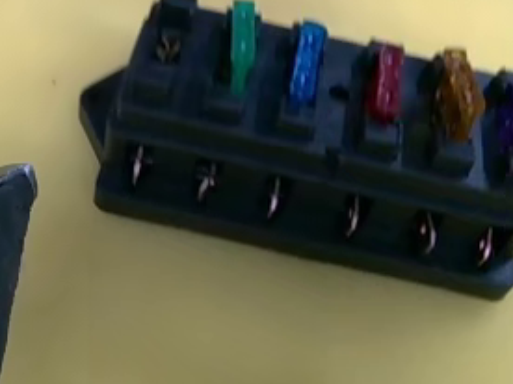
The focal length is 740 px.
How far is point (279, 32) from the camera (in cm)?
16.5
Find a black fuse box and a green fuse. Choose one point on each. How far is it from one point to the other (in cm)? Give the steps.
Black fuse box: at (313, 180), depth ≈ 14.9 cm
Green fuse: at (242, 25), depth ≈ 15.4 cm
Offset in the image plane ≈ 3.5 cm
Depth offset = 15.4 − 14.9 = 0.5 cm
Total distance = √(offset in the image plane² + depth offset²) = √(3.5² + 0.5²) = 3.5 cm
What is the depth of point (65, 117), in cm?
17.9
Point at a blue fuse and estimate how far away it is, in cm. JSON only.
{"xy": [313, 34], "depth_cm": 15.5}
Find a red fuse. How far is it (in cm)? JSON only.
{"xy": [383, 99], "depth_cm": 14.8}
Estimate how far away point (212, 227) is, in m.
0.159
